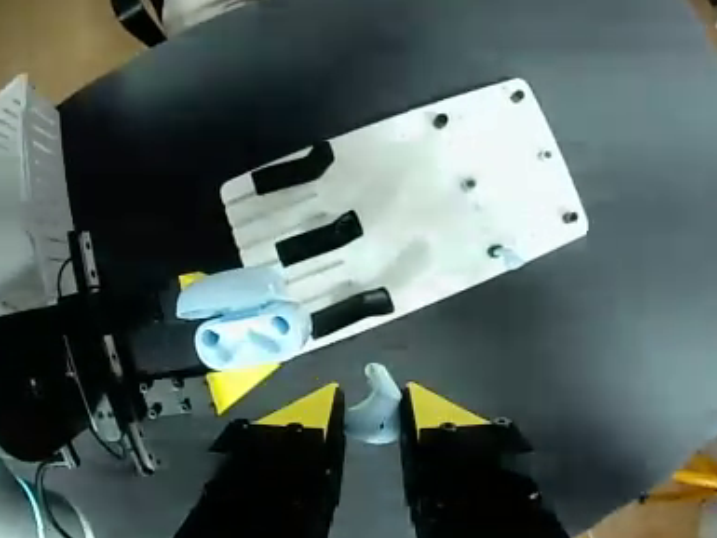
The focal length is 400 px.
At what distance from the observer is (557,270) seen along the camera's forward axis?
32.4cm

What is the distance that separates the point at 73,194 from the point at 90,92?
119 mm

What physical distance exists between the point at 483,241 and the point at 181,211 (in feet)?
0.880

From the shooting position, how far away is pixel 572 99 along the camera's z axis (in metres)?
0.324

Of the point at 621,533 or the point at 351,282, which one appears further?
the point at 621,533

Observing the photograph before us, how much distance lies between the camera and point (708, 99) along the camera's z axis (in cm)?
32.0

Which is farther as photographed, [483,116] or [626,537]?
[626,537]

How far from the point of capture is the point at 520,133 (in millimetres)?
319

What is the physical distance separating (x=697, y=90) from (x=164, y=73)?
2.067ft

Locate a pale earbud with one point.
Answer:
(377, 403)

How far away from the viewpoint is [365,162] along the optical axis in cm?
32.1

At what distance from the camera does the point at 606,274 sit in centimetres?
32.3

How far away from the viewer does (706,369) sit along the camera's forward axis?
0.320 m

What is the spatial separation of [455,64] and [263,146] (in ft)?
0.634

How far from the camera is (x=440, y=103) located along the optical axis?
320mm

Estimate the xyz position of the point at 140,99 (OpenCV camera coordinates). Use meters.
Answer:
(-0.228, -0.170, 0.335)

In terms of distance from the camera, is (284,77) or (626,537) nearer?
(284,77)

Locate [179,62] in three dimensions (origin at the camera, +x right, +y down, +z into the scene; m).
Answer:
(-0.187, -0.207, 0.334)
